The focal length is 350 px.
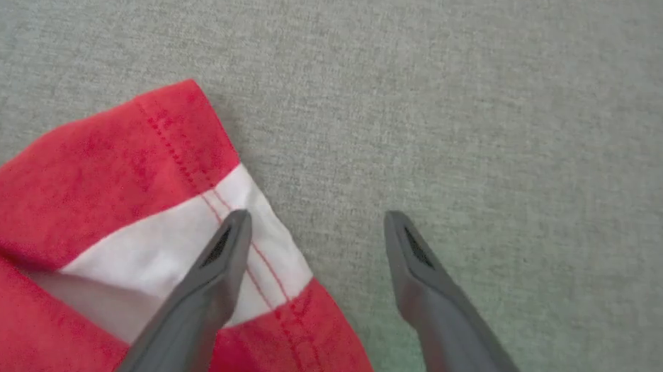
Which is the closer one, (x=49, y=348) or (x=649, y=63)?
(x=49, y=348)

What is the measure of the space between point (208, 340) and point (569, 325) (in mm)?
105

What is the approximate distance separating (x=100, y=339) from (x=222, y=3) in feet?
0.398

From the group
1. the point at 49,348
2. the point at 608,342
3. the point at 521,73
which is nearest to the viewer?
the point at 49,348

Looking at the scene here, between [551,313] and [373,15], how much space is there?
121 mm

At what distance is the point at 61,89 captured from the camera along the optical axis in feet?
0.375

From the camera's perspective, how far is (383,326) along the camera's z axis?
0.103 m

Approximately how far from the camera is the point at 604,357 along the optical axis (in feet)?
0.351

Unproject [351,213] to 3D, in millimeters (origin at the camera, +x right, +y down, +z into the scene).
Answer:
(6, 9, 111)

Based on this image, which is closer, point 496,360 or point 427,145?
point 496,360

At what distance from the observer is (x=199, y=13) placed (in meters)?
0.129

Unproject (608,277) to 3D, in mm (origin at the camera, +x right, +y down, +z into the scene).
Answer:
(88, 29, 113)

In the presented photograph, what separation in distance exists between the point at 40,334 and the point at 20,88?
0.084 meters

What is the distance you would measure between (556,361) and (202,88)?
141mm

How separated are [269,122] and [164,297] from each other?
0.205 feet

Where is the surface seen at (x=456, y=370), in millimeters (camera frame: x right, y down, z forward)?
(22, 33, 64)

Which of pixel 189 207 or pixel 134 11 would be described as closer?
pixel 189 207

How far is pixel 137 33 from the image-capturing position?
0.407 feet

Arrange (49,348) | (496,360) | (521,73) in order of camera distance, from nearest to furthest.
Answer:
(496,360)
(49,348)
(521,73)

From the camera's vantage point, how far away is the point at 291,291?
0.100 meters

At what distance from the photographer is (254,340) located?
3.78 inches

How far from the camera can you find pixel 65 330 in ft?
0.294

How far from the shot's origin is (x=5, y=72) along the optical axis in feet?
0.377
